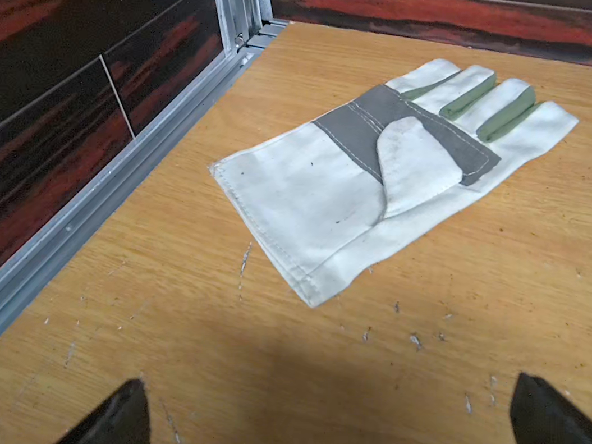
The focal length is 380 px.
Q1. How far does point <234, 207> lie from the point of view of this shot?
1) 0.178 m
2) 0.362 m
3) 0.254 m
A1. 3

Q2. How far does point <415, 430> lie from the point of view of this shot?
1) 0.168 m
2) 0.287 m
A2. 1

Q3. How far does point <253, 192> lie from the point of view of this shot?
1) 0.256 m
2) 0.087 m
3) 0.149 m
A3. 1

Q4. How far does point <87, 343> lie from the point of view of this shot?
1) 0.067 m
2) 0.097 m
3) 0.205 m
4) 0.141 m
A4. 3

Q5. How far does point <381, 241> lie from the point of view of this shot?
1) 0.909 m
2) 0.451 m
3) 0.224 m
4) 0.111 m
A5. 3

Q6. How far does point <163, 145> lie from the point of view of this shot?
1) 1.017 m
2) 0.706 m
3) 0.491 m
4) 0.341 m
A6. 4

